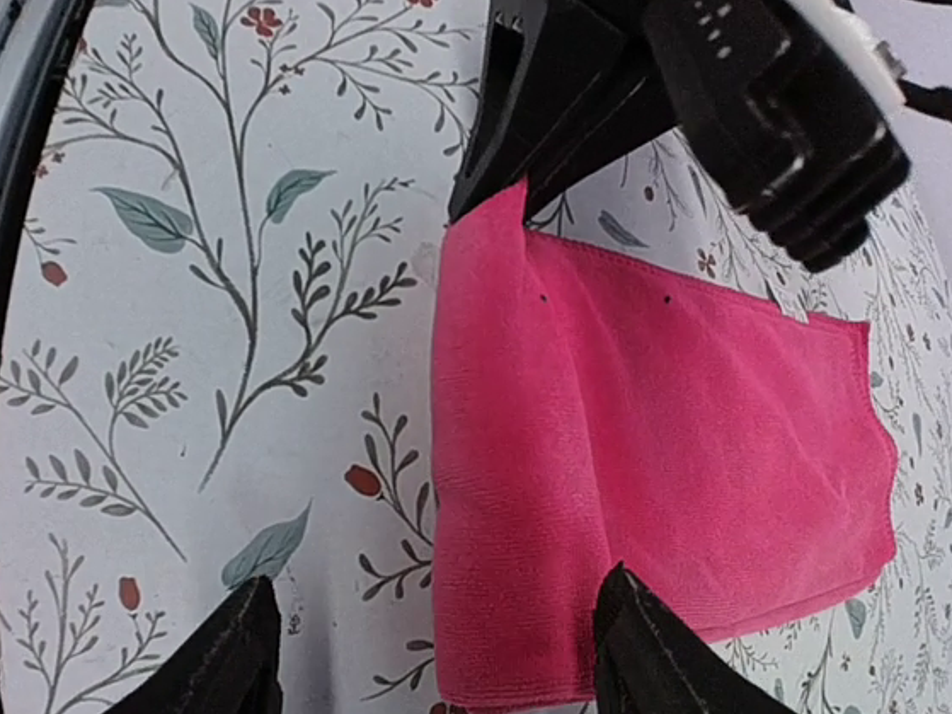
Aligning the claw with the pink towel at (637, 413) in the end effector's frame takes 71 mm to the right and 27 mm down.
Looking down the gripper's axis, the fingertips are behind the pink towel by 94 mm.
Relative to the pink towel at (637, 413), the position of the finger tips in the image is lower.
